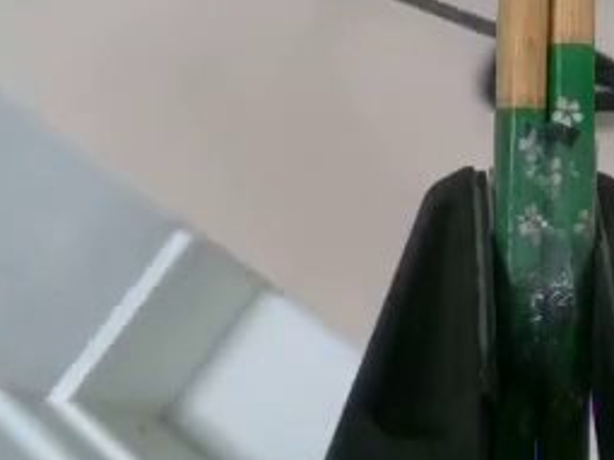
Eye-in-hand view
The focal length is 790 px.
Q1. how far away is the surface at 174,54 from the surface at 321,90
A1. About 3.4 inches apart.

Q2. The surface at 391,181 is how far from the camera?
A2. Maybe 14.0 inches.

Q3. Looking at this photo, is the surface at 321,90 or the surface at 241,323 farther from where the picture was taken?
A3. The surface at 241,323 is the more distant one.

